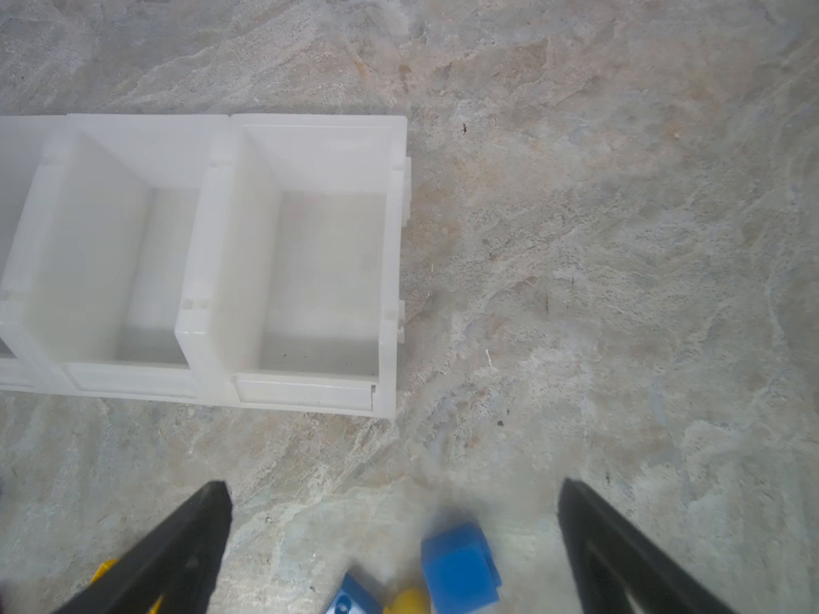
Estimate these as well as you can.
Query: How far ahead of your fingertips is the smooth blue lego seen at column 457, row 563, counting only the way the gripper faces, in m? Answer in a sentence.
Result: The remaining forward travel before the fingers are even with the smooth blue lego seen at column 457, row 563 is 0.063 m.
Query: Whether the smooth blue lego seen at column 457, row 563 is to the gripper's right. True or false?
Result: True
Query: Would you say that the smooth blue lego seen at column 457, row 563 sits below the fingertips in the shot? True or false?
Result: True.
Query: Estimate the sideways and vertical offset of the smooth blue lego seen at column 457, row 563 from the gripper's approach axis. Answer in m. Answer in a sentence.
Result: Aligning the claw with the smooth blue lego seen at column 457, row 563 in the gripper frame takes 0.033 m to the right and 0.142 m down.
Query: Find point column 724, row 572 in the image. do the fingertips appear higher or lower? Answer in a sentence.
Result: In the image, the fingertips appear higher than point column 724, row 572.
